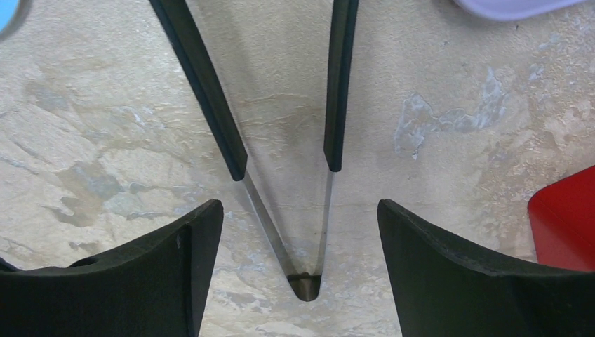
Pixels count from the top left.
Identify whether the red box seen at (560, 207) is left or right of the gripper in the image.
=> Right, I think.
